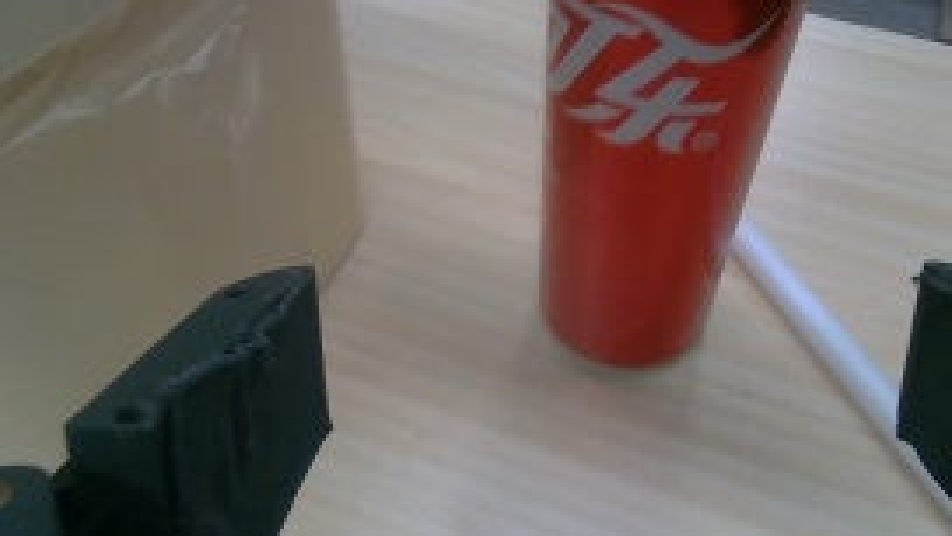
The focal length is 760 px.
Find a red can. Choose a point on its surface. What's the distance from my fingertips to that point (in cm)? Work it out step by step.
Where the fingertips would meet: at (605, 293), depth ~ 11.2 cm
Red can: at (670, 92), depth ~ 16.3 cm
Forward = object depth - fingertip depth = 16.3 - 11.2 = 5.1 cm
Right of the fingertips ~ 1.8 cm
Down from the fingertips ~ -4.0 cm
Straight-line distance = sqrt(forward**2 + right**2 + down**2) = sqrt(5.1**2 + 1.8**2 + (-4.0)**2) = 6.7 cm
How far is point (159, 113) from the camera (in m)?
0.155
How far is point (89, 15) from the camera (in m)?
0.131
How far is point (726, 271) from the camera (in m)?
0.271
